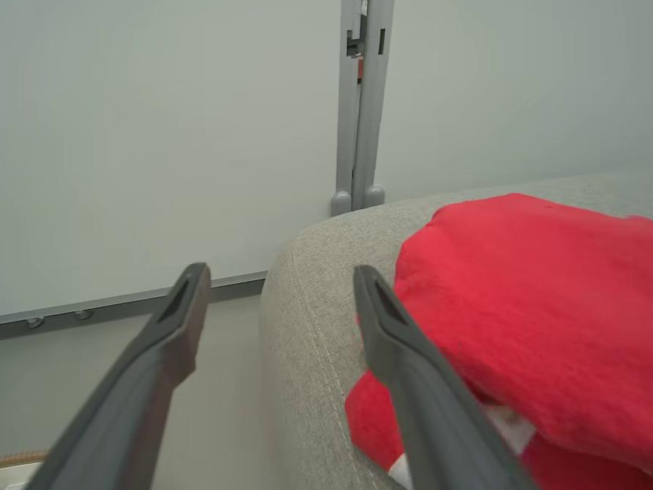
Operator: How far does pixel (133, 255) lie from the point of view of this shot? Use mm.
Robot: 624
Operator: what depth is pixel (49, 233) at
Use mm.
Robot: 552
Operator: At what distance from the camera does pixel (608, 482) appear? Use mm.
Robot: 147
